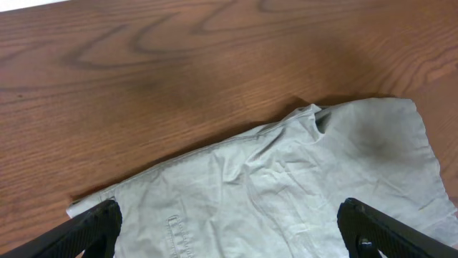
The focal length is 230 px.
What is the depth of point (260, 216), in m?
0.316
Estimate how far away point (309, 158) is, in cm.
36.0
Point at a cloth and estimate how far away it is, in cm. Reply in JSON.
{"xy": [240, 200], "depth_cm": 31.6}
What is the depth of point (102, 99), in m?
0.330
